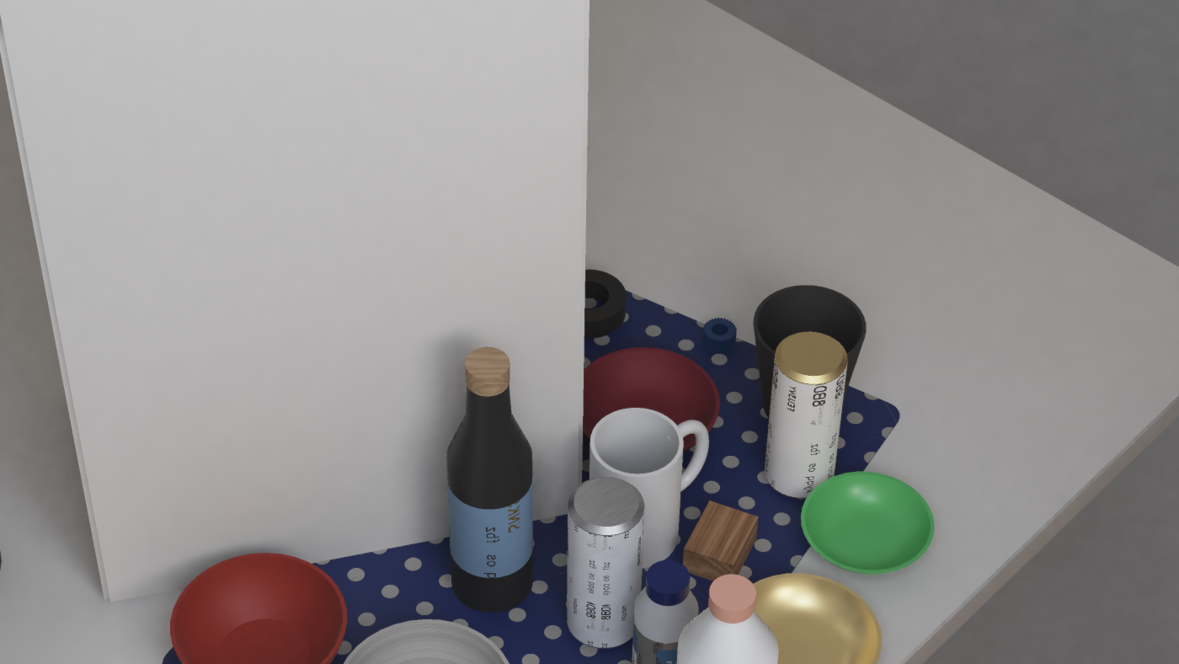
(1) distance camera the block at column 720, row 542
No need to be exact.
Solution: around 1.9 metres
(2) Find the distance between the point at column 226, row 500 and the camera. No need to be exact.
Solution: around 1.9 metres
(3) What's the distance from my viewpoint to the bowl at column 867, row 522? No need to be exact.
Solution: around 2.0 metres
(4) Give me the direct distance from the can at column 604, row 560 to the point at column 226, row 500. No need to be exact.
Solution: around 0.3 metres
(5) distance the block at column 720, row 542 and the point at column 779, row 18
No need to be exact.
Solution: around 2.0 metres
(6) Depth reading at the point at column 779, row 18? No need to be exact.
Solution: around 3.8 metres
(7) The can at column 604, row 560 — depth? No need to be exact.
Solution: around 1.8 metres
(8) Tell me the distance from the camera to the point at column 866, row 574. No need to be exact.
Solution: around 1.9 metres
